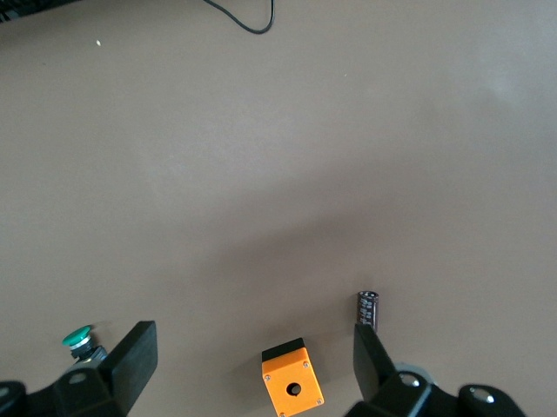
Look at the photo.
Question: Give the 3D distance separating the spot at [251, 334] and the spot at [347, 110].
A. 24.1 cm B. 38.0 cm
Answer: B.

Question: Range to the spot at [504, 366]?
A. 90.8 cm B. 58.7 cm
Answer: B.

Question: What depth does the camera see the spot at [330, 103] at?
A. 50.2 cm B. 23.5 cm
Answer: A.

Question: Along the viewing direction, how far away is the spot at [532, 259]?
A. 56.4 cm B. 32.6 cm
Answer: A.

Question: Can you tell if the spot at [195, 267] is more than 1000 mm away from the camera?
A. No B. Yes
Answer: A.

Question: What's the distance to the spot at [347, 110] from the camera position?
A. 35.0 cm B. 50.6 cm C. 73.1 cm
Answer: B.

